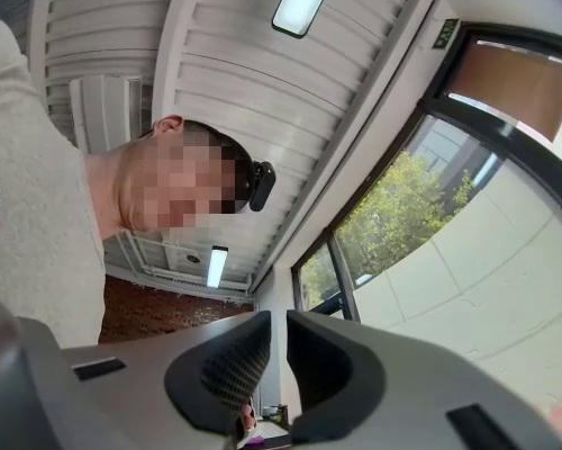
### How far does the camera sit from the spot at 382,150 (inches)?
51.0in

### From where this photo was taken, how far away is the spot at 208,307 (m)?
2.872m

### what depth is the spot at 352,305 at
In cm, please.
134.2cm

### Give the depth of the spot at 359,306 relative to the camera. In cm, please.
132.3cm

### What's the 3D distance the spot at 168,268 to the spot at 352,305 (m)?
2.957m

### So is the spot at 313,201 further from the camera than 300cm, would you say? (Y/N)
N

